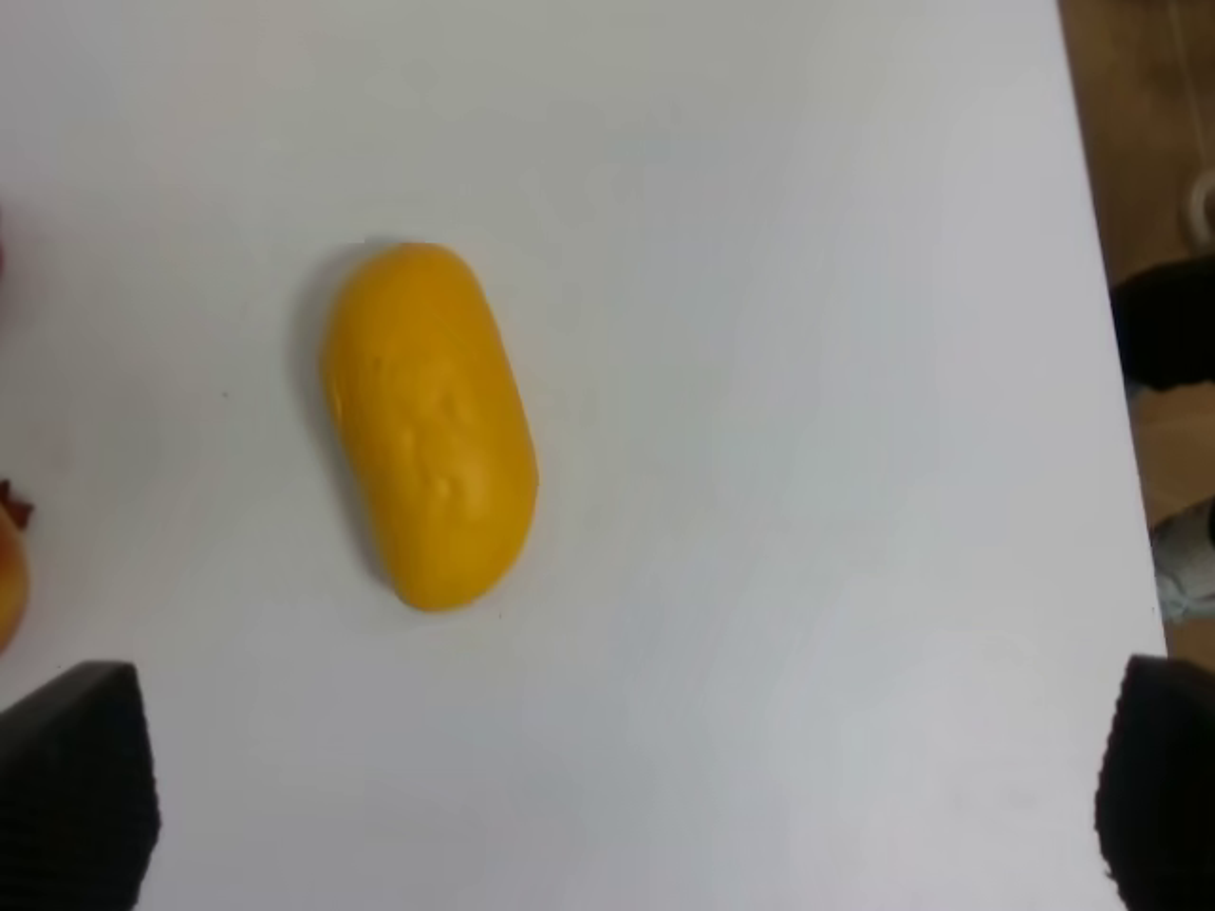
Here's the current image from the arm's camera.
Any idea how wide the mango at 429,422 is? 5.8 cm
